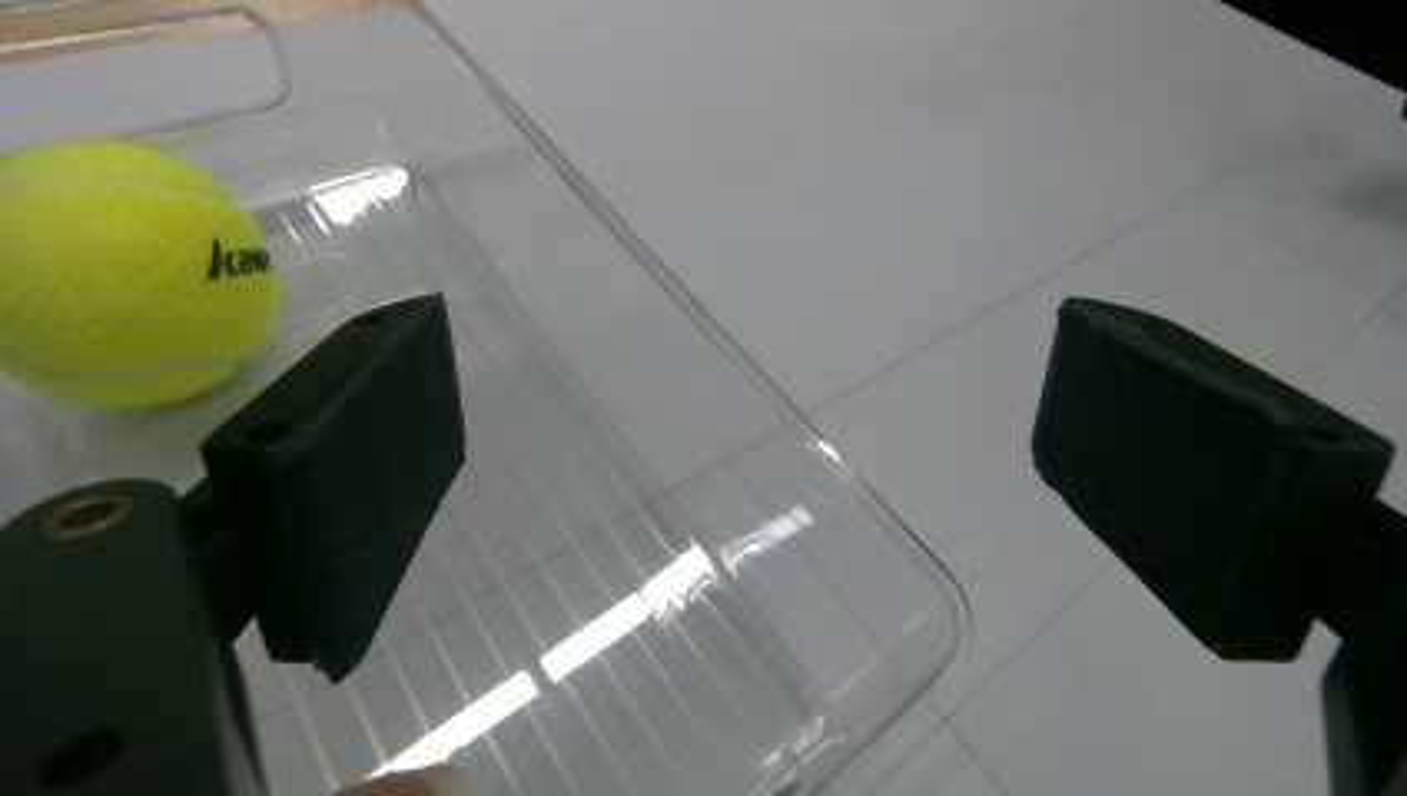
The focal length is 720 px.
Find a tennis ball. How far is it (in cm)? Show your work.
Position in the image: (137, 290)
Edges: (137, 147), (137, 406)
Span in the image = 406 - 147 = 259 px
Physical span ≈ 6.2 cm
Distance from the camera = focal length × physical span / span in the image = 720 × 6.2 / 259 = 17.2 cm
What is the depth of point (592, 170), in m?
0.295
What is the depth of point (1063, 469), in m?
0.095
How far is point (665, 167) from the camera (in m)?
0.304
